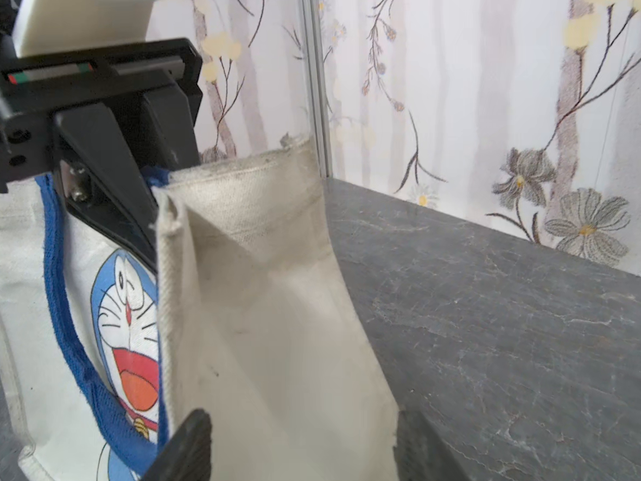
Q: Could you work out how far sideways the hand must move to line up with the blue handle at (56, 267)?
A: left 13.7 cm
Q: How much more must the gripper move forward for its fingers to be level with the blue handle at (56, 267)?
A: 11.0 cm
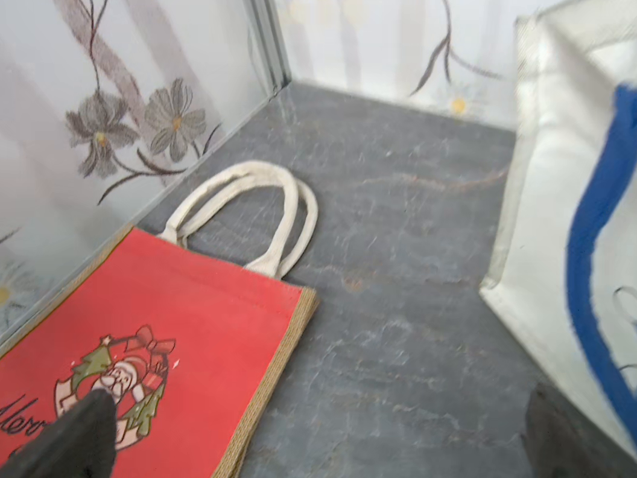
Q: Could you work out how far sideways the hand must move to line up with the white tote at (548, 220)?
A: right 15.2 cm
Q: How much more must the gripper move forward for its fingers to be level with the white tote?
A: 17.0 cm
